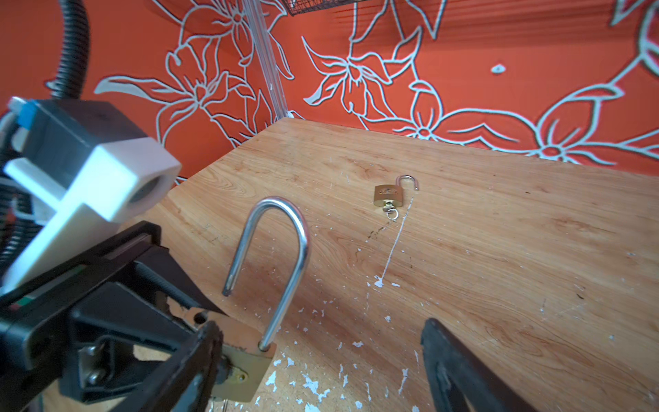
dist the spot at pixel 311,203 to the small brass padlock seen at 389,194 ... 146 mm
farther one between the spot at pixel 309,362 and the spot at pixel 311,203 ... the spot at pixel 311,203
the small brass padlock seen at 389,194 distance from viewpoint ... 406 mm
